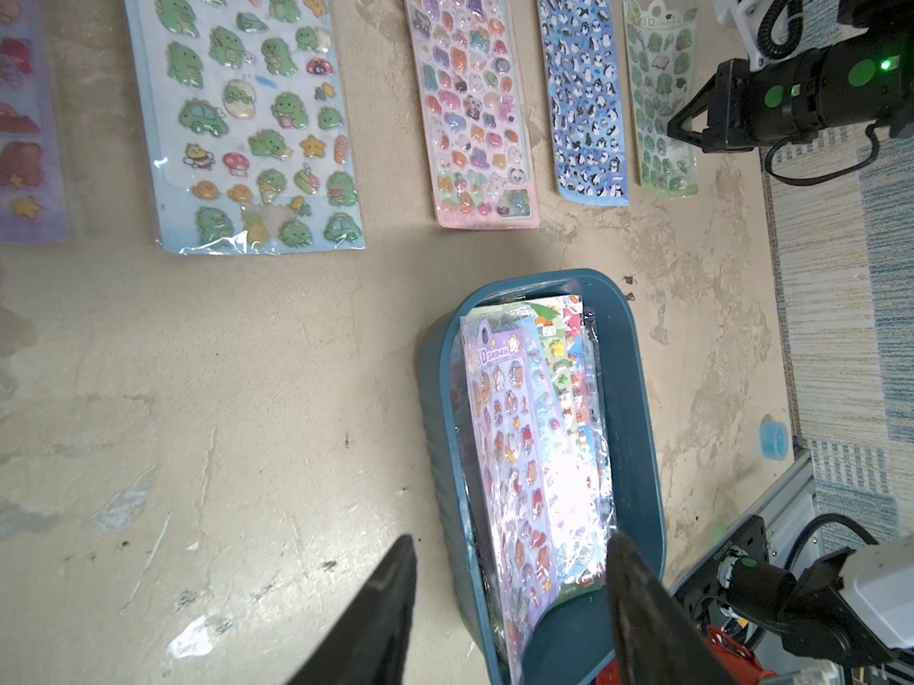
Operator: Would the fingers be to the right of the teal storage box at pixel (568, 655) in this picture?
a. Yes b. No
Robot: b
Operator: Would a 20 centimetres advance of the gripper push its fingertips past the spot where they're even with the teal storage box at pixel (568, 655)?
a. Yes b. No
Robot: a
